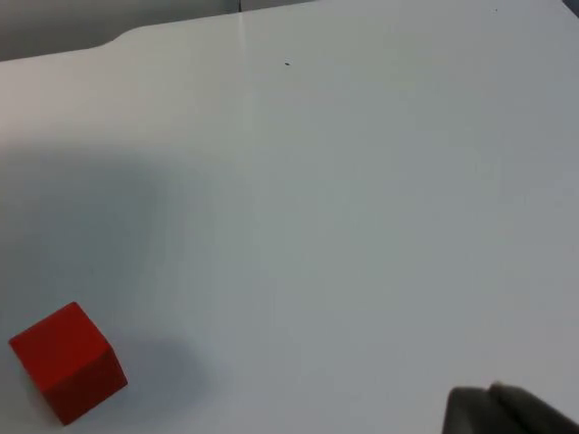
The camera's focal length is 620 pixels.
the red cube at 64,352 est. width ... 5 cm.
